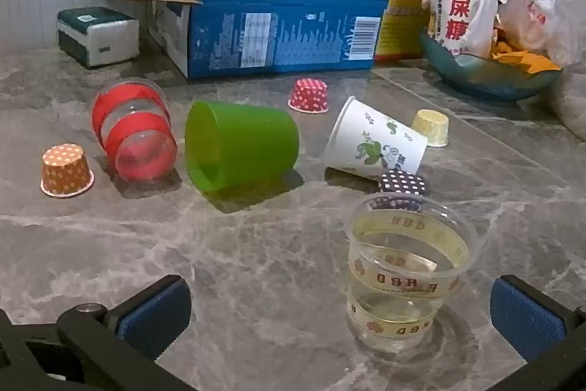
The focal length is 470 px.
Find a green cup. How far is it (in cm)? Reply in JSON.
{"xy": [240, 146], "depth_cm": 34.8}
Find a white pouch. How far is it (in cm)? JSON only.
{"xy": [463, 3], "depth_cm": 62.7}
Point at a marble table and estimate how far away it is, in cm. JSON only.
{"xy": [246, 261], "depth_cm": 30.9}
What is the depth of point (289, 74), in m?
0.652
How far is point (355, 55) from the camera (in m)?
0.700
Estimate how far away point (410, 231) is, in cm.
26.3
